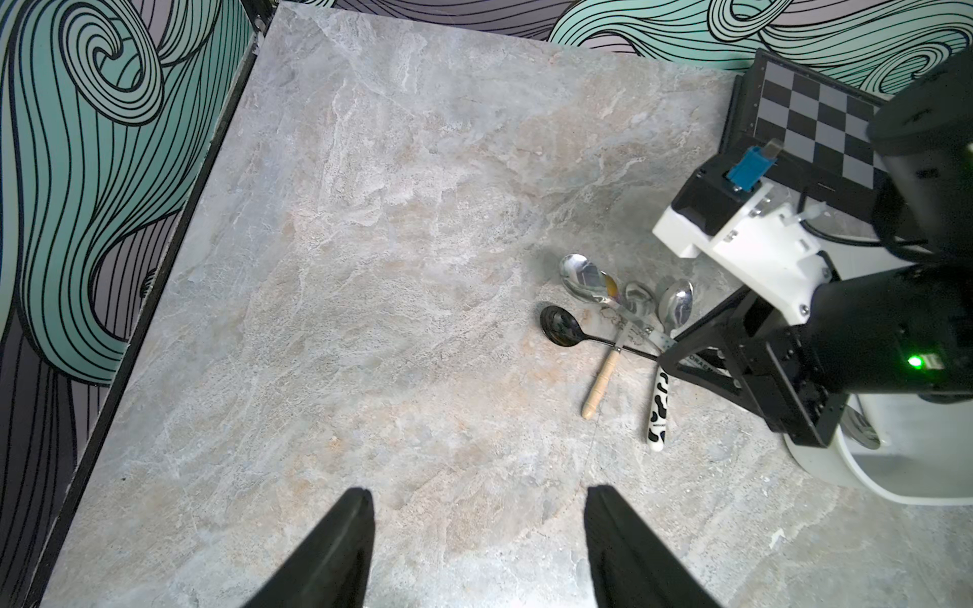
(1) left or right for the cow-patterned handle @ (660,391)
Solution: Right, that's it.
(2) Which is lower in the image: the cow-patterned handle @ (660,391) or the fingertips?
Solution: The fingertips are lower in the image.
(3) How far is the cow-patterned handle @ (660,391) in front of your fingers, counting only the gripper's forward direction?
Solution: Roughly 210mm ahead of the tips.
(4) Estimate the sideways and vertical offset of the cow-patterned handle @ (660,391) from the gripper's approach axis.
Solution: Move the gripper 182mm right and 137mm down.
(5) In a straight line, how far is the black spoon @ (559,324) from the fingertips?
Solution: Something like 280mm.
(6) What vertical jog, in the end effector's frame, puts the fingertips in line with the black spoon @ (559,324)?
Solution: Shift 88mm down.
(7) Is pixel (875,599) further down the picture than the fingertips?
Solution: Yes.
